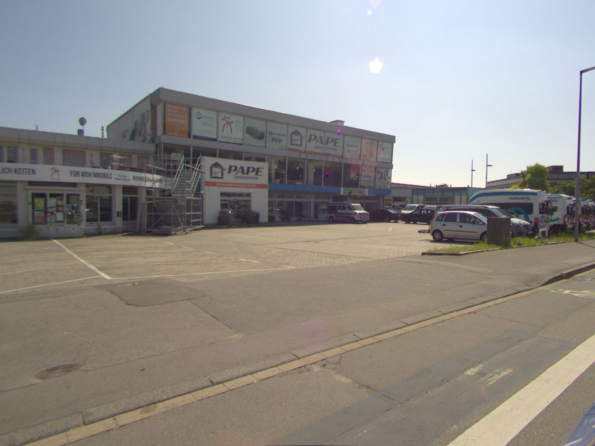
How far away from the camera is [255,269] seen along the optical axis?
10450 mm

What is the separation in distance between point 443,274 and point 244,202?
28.9m

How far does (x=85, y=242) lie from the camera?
61.4ft

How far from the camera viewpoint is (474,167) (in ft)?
193

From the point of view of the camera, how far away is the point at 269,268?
34.2 feet

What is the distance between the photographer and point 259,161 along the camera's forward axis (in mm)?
41553

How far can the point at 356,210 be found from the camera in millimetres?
38578

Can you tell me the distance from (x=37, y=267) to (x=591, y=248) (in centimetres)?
2136

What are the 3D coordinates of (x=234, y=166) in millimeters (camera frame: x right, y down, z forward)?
(-5636, -4844, 33226)

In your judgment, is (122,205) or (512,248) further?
(122,205)

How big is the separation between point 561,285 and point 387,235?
54.1 feet

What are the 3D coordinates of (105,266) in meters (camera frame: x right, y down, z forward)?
(-5.80, 1.27, 11.42)

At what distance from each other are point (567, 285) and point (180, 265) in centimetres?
1048

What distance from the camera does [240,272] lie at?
9.74 meters

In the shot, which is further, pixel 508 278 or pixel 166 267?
pixel 166 267

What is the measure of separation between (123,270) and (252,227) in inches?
857

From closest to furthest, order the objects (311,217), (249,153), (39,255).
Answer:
(39,255) → (249,153) → (311,217)

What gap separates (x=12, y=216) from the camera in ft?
68.5

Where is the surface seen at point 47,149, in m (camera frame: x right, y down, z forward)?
(-18.12, -5.18, 27.52)

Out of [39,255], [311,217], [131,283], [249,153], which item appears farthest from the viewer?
[311,217]

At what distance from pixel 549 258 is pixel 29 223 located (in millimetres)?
23282

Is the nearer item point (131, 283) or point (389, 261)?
point (131, 283)

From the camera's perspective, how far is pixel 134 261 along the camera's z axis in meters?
12.5
